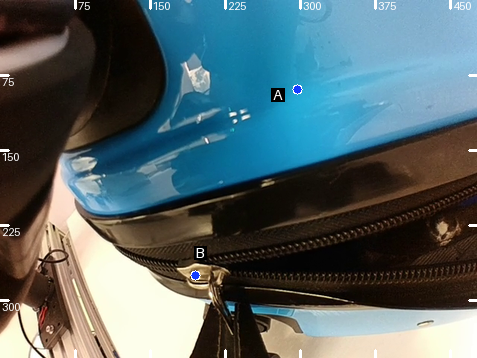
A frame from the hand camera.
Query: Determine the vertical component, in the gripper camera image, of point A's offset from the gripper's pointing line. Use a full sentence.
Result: In the wrist camera image, the vertical offset of point A from the gripper's pointing line is 3.2 in up.
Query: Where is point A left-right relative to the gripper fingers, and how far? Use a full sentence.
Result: Measured left/right from the fingertips, point A sits 0.6 in right.
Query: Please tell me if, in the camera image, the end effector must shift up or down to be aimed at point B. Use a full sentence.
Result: To aim directly at point B, the end effector must shift, in its own camera frame, up.
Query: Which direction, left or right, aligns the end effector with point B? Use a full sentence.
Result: Measured against the claw, point B lies left.
